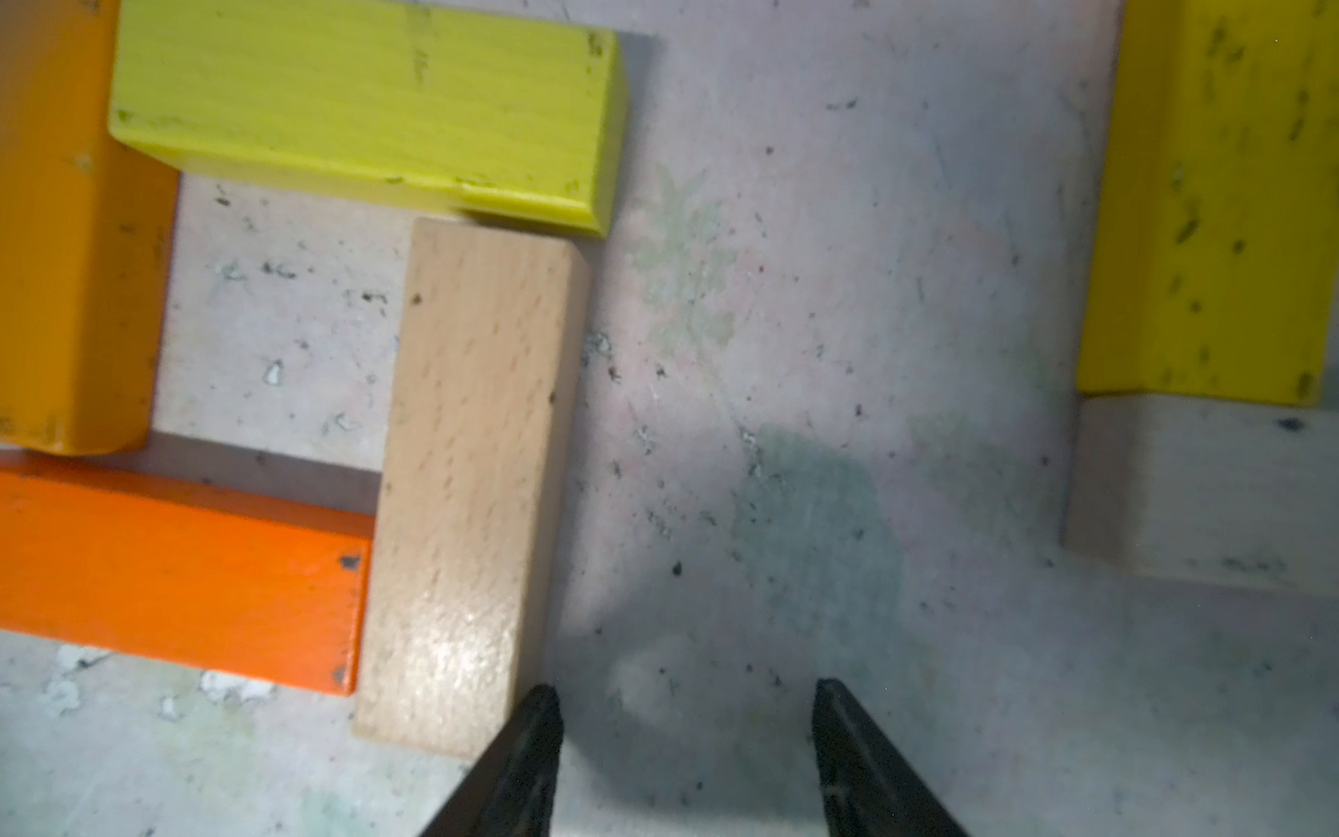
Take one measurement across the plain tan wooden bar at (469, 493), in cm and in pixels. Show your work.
True size ≈ 9.0 cm
Edge pixels: (435, 750), (504, 231)
Apparent size = √((504 - 435)² + (750 - 231)²) = 524 px
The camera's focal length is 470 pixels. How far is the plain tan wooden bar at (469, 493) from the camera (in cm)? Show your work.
Distance from the camera = focal length × true size / apparent size = 470 × 9.0 / 524 = 8.1 cm
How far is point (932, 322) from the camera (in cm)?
9.2
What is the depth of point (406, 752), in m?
0.102
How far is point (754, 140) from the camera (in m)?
0.092
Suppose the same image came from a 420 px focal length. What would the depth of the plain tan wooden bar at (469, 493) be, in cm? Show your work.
Distance from the camera = focal length × true size / apparent size = 420 × 9.0 / 524 = 7.2 cm
